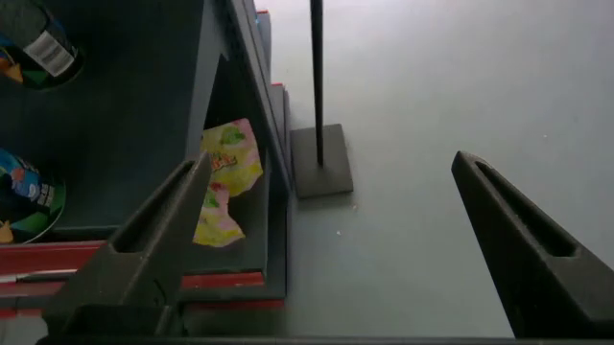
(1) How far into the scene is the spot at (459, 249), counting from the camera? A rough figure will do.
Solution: about 1.15 meters
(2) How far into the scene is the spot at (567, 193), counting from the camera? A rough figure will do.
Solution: about 1.20 meters
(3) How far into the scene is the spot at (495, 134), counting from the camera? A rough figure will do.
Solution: about 1.30 meters
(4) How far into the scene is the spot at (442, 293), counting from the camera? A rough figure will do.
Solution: about 1.11 meters
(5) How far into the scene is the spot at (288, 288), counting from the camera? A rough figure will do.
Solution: about 1.13 meters
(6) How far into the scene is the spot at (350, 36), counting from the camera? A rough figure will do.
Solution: about 1.45 meters
